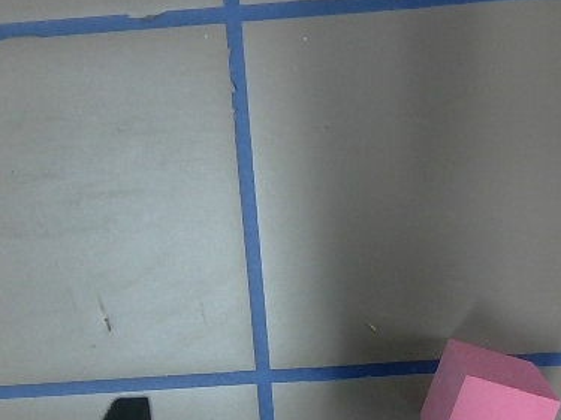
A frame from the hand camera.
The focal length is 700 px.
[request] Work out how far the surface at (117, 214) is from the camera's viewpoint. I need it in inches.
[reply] 17.9
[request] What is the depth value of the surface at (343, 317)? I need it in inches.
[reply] 18.0
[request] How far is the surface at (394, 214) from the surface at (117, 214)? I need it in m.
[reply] 0.177
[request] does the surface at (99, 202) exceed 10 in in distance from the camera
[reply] yes
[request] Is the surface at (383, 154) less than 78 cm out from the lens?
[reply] yes
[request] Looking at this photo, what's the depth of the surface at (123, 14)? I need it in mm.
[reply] 434
